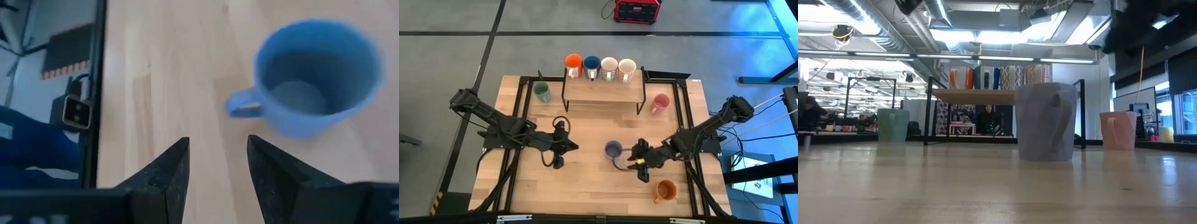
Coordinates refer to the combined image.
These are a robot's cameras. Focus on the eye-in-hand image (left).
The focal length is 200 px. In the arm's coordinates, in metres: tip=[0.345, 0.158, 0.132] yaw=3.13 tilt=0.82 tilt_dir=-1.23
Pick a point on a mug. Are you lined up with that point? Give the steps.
Mug: pixel (318, 78)
Going straight down, the gripper lands at: (250, 172)
Gap right in the picture ≈ 0.084 m
Gap up in the picture ≈ 0.095 m
Picture right, in the arm's axes = (cos(yaw), sin(yaw)) = (cos(3.13), sin(3.13)) = (-1.000, 0.012)
Picture up, in the arm's axes = (-sin(yaw), cos(yaw)) = (-0.012, -1.000)
Move = gap right × picture right + gap up × picture up = 0.084 × (-1.000, 0.012) + 0.095 × (-0.012, -1.000) = (-0.085, -0.094) m
Target = tip + move = (0.345, 0.158) + (-0.085, -0.094) = (0.260, 0.064) m
Distance to move = √((-0.085)² + (-0.094)²) = 0.127 m
Lined up (within 0.02 m)? 0.127 ≥ 0.02, so no
